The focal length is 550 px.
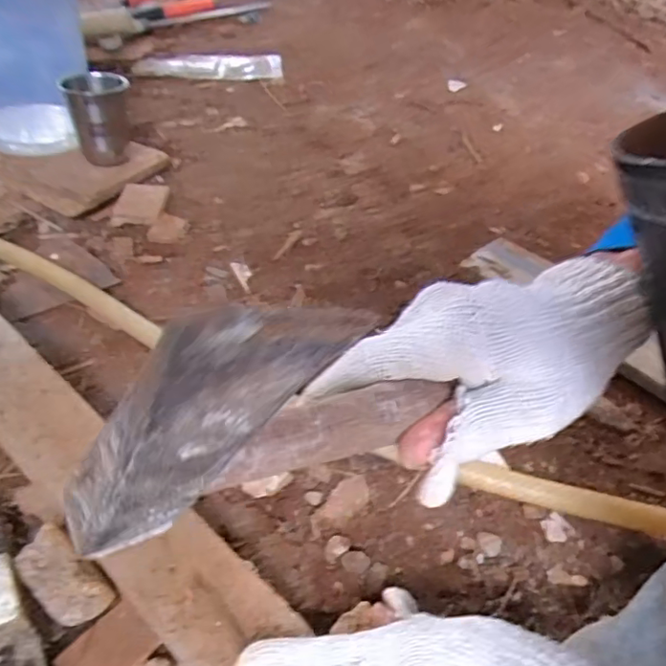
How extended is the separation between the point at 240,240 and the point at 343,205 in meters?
0.138

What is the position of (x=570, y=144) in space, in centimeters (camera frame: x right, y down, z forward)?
(35.8, -28.3, 83.1)

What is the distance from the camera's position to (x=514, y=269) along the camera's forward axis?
573 mm

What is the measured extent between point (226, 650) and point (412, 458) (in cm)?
16.4

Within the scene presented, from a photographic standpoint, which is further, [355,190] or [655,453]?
[355,190]

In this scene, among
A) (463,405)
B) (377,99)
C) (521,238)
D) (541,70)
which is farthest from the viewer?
(541,70)

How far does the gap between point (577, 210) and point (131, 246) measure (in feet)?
1.799

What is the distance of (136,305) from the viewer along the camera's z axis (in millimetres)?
537

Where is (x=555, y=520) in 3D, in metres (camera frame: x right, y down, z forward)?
(0.165, 0.139, 0.410)

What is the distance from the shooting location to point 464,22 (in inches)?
45.55

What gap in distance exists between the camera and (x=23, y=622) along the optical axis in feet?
0.985

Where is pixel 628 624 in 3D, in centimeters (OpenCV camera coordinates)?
(17.1, 16.9, 32.1)

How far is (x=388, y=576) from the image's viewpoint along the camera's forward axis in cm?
36.2

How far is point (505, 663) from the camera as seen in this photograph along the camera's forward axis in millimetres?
252

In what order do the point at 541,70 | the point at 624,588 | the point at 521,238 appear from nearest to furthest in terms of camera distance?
the point at 624,588 → the point at 521,238 → the point at 541,70

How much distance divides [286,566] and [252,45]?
0.988 meters

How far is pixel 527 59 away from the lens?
1.036 m

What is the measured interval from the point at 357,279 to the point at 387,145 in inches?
11.40

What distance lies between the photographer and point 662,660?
29.9 cm

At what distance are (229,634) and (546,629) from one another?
207mm

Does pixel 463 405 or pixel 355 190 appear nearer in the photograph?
pixel 463 405

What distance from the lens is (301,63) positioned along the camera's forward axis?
3.120 ft

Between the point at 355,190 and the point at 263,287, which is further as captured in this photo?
the point at 355,190
